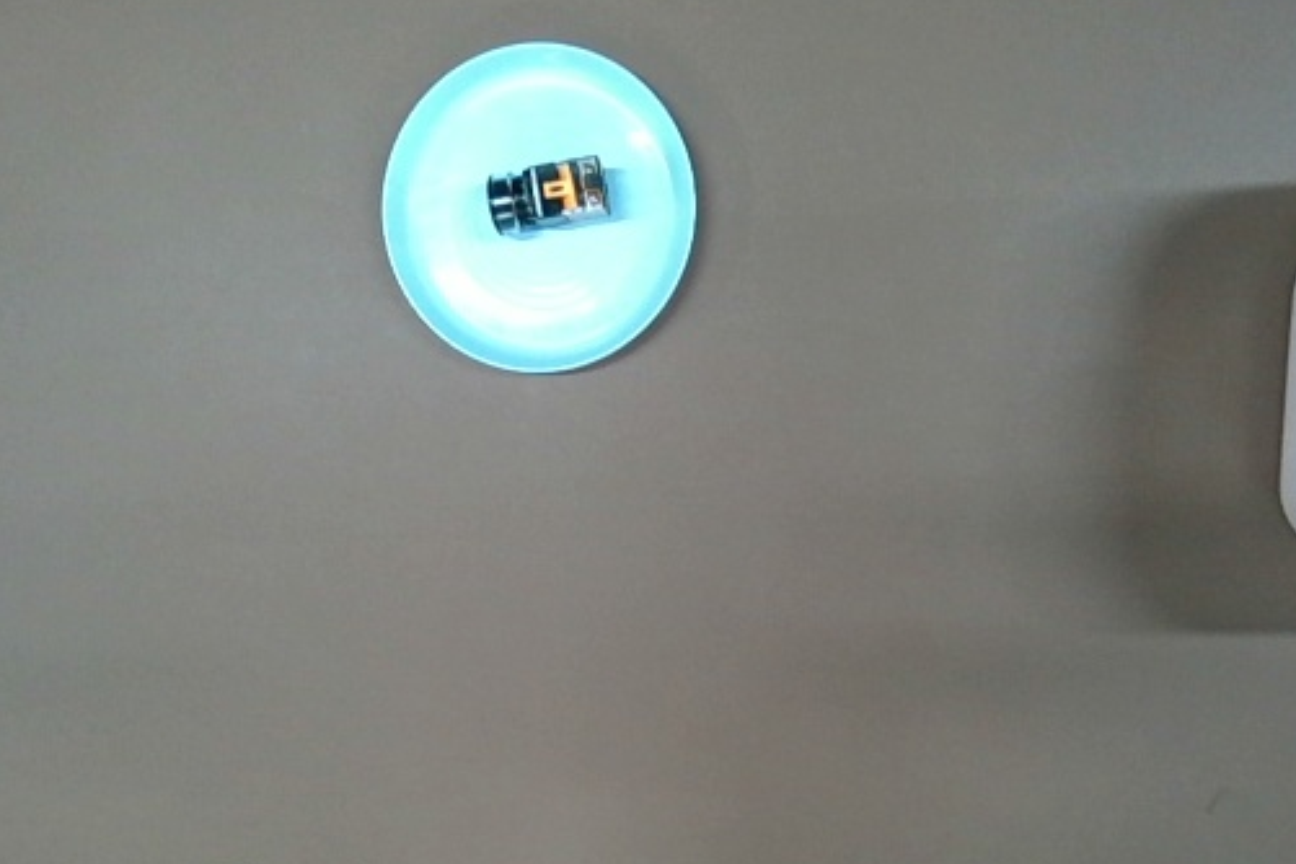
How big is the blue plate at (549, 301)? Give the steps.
True size ≈ 18.5 cm
Edge pixels: (539, 45), (539, 371)
Size in the image = 371 - 45 = 326 px
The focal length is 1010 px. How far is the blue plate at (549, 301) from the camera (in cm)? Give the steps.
Distance from the camera = focal length * true size / size in the image = 1010 * 18.5 / 326 = 57.3 cm
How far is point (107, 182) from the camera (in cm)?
62.1
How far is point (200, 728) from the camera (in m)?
0.68
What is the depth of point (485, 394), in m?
0.62
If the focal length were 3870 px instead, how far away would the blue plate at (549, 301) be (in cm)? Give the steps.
Distance from the camera = focal length * true size / size in the image = 3870 * 18.5 / 326 = 219.6 cm
